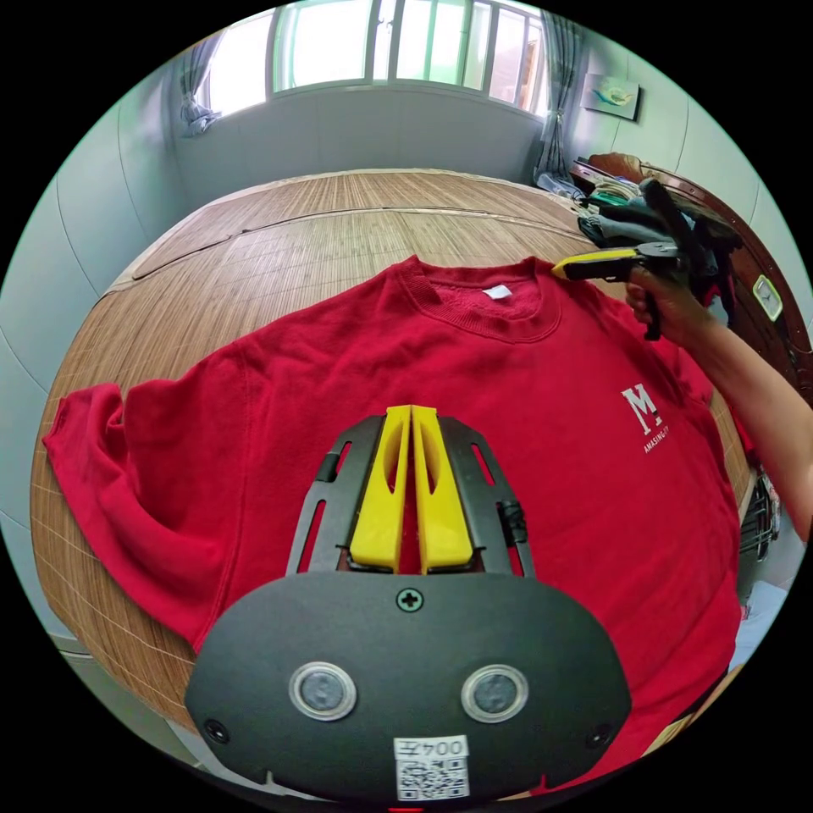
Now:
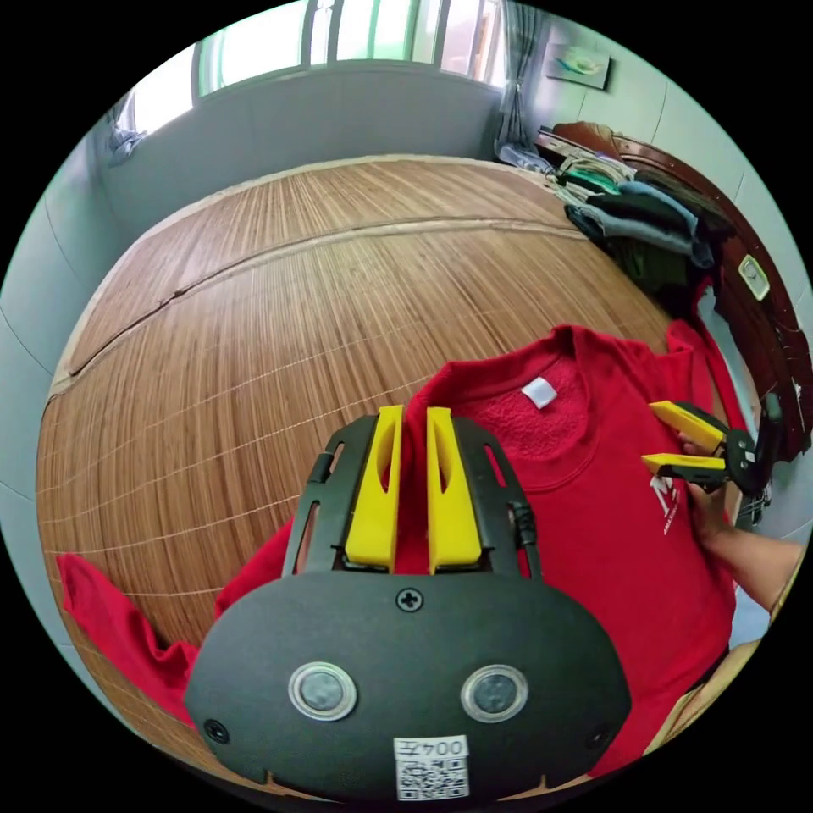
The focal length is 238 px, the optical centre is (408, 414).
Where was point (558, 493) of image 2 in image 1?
[501, 345]
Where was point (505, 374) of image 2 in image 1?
[465, 277]
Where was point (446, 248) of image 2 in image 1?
[450, 223]
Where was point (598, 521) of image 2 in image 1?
[549, 384]
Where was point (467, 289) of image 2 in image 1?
[456, 242]
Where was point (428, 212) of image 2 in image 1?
[445, 205]
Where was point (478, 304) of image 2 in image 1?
[462, 250]
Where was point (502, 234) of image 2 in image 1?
[503, 223]
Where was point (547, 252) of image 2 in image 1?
[542, 239]
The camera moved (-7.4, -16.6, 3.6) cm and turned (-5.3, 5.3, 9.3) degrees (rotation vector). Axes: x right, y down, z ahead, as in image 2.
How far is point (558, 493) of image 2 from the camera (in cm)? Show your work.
In image 1: (501, 345)
Lens distortion: too large to triangulate
Depth by eye ~ 17.6 cm
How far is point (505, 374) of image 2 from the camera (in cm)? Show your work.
In image 1: (465, 277)
Lens distortion: too large to triangulate
Depth by eye ~ 21.9 cm
